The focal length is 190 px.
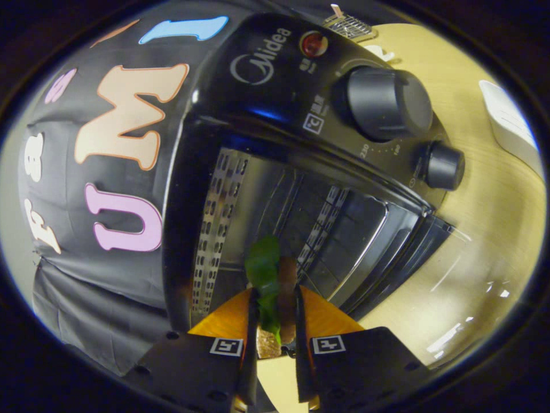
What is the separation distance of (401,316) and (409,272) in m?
0.061

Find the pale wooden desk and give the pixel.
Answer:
(501, 189)

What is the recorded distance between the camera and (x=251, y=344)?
6.2cm

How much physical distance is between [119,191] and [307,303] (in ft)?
2.053

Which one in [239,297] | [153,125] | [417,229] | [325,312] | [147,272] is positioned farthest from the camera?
[147,272]

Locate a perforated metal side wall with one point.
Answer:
(215,229)

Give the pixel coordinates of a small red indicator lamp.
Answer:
(313, 44)

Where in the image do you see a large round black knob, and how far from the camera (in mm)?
[389,103], 51 mm

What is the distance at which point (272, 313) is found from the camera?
4.03 inches

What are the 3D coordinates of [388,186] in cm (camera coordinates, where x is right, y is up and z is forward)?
(6.5, 1.4, 9.4)

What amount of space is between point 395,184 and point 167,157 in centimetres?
54.8

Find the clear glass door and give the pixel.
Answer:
[455, 287]

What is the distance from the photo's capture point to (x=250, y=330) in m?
0.074

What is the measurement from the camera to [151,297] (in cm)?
62.2

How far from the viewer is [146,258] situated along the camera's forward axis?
0.570 metres

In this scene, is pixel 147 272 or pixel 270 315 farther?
pixel 147 272

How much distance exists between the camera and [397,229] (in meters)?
0.144

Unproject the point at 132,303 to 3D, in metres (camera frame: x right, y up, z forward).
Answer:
(-0.683, -0.515, 0.571)

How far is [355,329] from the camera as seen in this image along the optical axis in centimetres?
6.7

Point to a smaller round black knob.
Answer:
(444,165)

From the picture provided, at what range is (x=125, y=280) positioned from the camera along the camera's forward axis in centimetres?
55.8

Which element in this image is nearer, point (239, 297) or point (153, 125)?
point (239, 297)

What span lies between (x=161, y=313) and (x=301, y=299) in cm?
88.7
